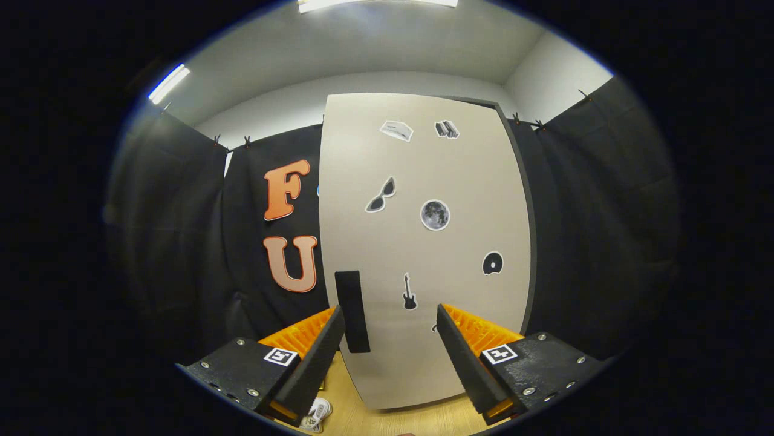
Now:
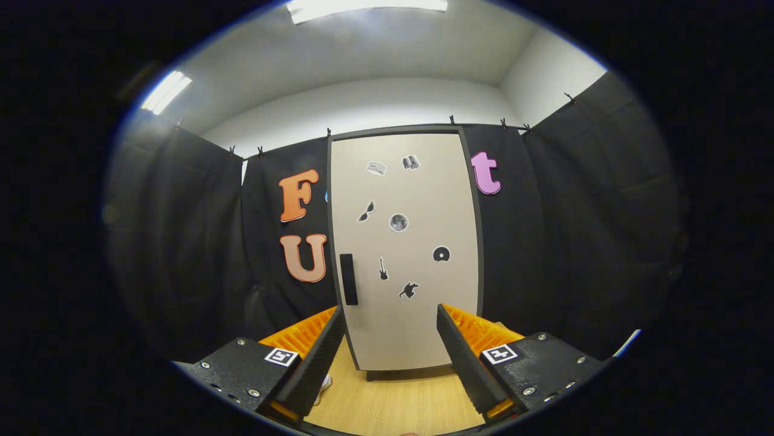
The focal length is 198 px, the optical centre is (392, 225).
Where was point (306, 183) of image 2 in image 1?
[295, 175]
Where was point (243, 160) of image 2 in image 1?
[228, 151]
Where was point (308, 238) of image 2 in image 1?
[296, 241]
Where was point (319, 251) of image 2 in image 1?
[308, 255]
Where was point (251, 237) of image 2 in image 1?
[235, 236]
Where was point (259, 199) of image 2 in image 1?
[242, 194]
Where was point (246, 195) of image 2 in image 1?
[228, 189]
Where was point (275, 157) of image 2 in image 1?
[263, 147]
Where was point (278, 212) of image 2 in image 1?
[262, 210]
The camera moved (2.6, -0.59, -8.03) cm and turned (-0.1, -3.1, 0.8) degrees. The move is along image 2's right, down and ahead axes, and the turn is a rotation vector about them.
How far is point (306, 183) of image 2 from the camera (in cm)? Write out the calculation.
Same point in image 1: (295, 175)
Lens distortion: too large to triangulate
Depth: about 90.4 cm
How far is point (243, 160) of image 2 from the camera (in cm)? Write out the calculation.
Same point in image 1: (228, 151)
Lens distortion: too large to triangulate
Depth: about 94.6 cm
